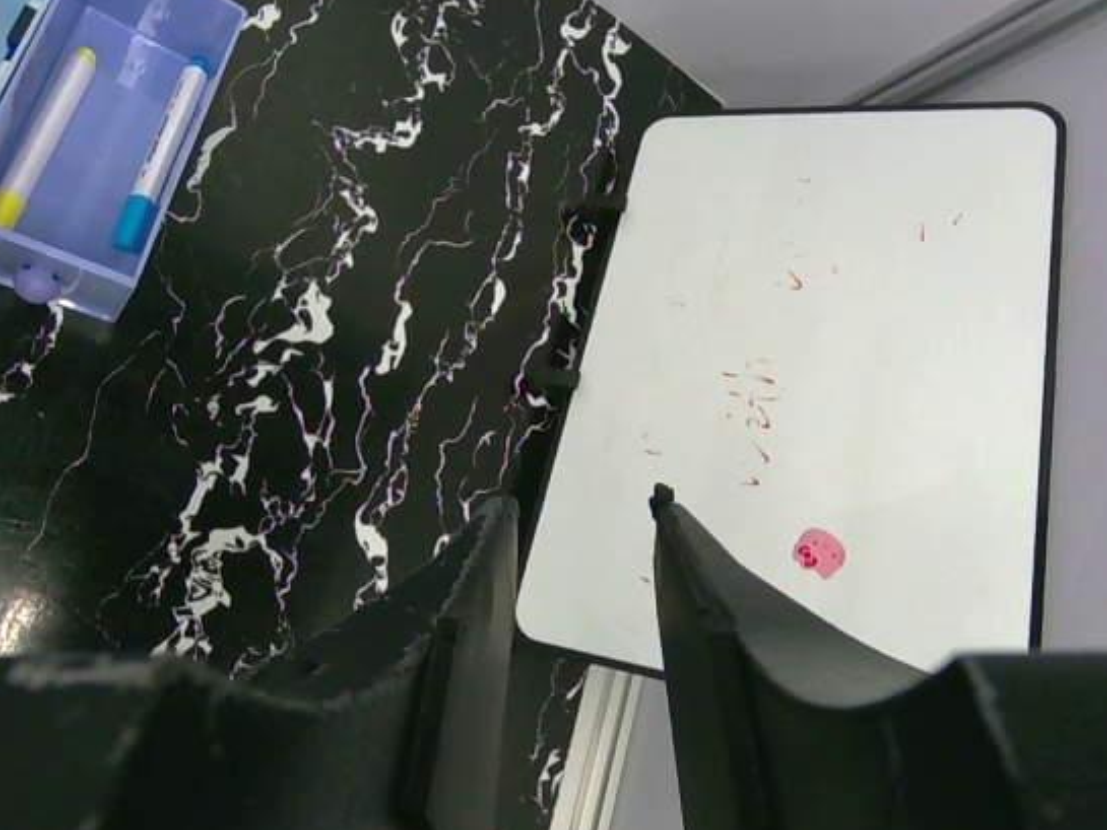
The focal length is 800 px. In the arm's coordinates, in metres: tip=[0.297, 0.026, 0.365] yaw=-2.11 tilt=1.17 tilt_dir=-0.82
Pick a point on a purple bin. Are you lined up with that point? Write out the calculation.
Purple bin: pixel (45, 268)
Spot straight below the gripper: (234, 564)
Error right in the image ~ -0.104 m
Error up in the image ~ 0.133 m
Image right, in the arm's axes = (cos(yaw), sin(yaw)) = (cos(-2.11), sin(-2.11)) = (-0.513, -0.858)
Image up, in the arm's axes = (-sin(yaw), cos(yaw)) = (0.858, -0.513)
Move = error right * image right + error up * image up = -0.104 * (-0.513, -0.858) + 0.133 * (0.858, -0.513) = (0.167, 0.021) m
New position = tip + move = (0.297, 0.026) + (0.167, 0.021) = (0.464, 0.047) m
Length of the move = sqrt(0.167**2 + 0.021**2) = 0.168 m
Lined up (within 0.02 m)? 0.168 >= 0.02, so no
